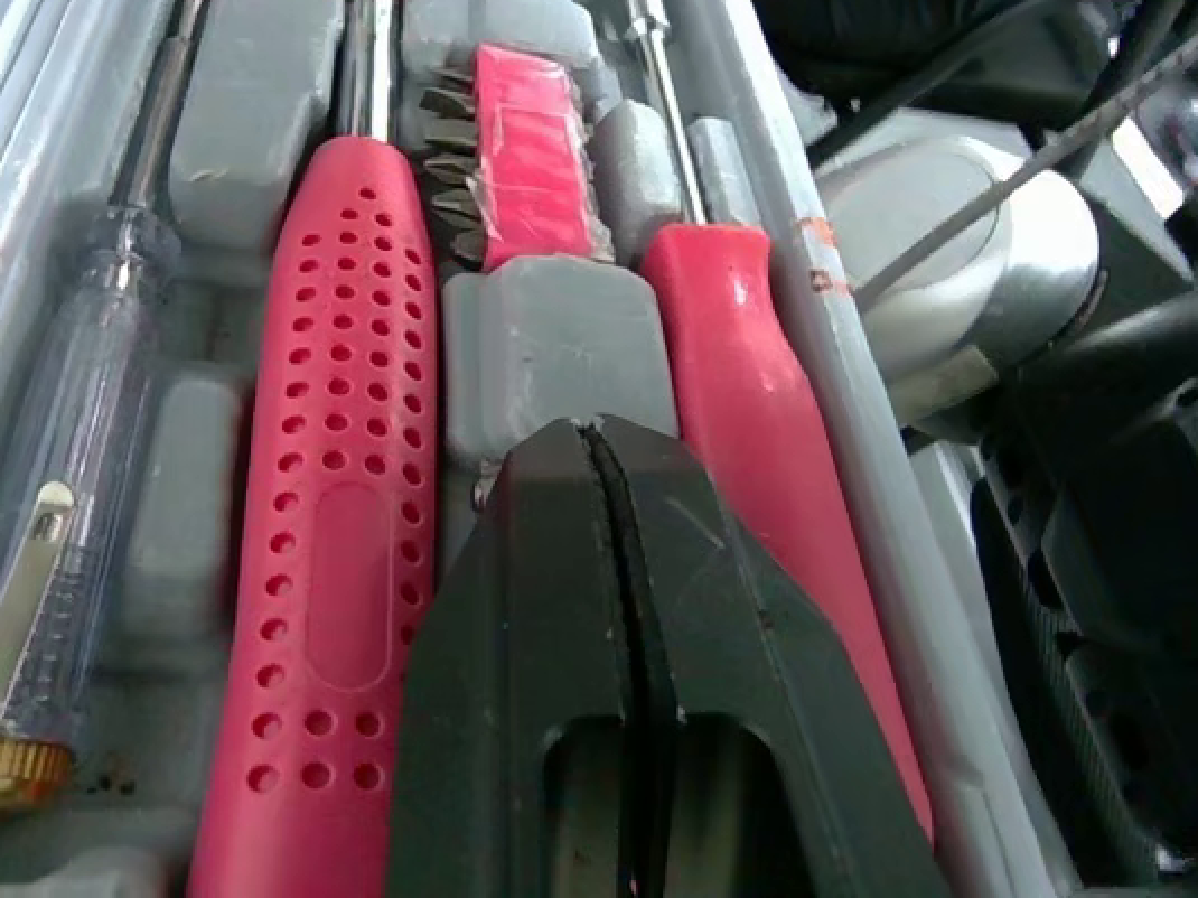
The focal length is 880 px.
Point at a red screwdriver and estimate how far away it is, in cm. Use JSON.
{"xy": [334, 574], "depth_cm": 8.7}
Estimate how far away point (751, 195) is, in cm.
14.3
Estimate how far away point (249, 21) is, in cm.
13.4
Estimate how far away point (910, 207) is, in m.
0.263
